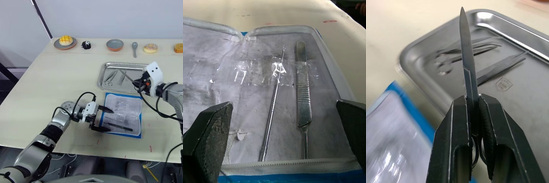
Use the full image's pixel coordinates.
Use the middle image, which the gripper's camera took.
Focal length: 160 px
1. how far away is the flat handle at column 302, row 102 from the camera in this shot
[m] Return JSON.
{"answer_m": 0.098}
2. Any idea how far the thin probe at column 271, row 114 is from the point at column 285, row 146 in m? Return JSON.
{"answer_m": 0.020}
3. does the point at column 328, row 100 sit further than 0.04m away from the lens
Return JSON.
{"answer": true}
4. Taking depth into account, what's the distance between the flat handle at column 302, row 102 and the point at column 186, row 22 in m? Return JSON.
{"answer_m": 0.153}
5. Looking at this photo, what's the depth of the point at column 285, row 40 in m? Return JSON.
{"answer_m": 0.147}
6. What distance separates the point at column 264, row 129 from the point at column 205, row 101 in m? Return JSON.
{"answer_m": 0.044}
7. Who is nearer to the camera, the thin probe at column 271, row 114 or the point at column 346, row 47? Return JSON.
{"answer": "thin probe at column 271, row 114"}
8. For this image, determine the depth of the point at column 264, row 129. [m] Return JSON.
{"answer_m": 0.088}
